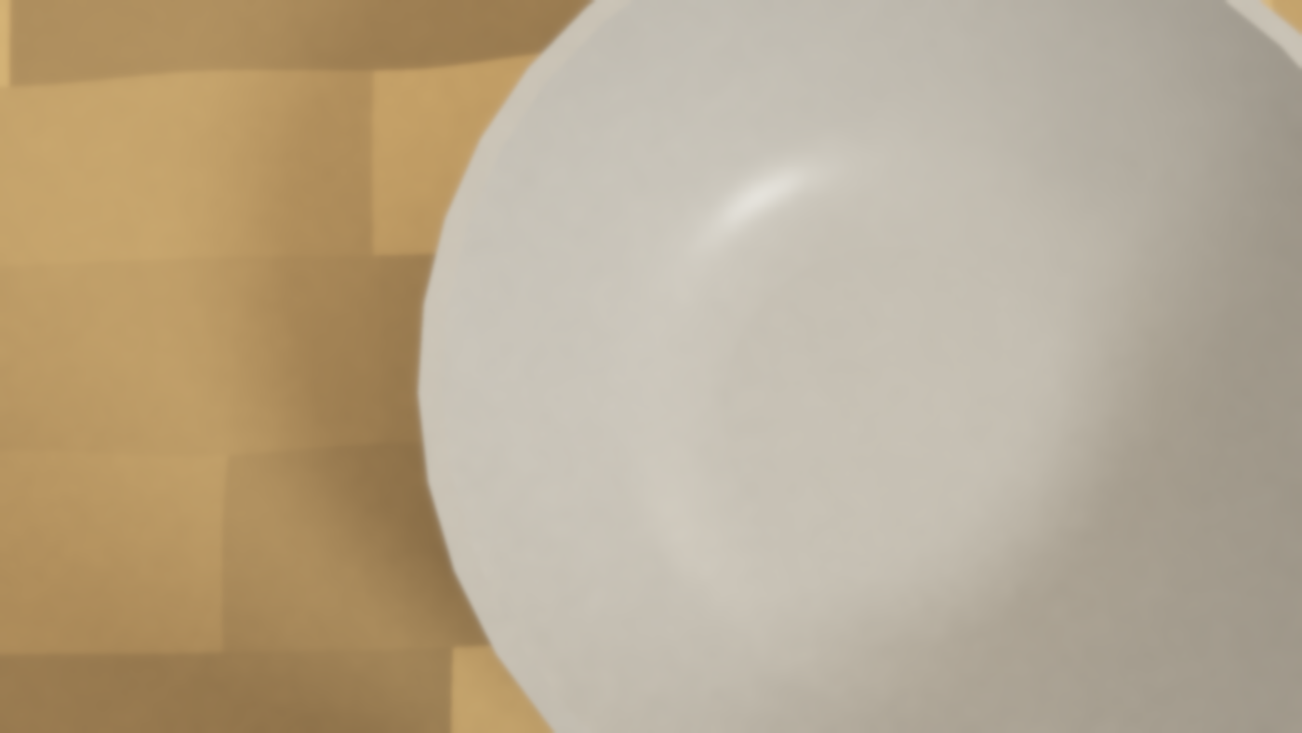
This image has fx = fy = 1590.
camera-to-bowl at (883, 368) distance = 23.9 centimeters
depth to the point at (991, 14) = 22.6 centimeters
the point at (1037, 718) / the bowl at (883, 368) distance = 5.5 centimeters
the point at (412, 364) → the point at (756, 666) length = 6.9 centimeters
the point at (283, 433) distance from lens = 24.2 centimeters
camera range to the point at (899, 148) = 24.0 centimeters
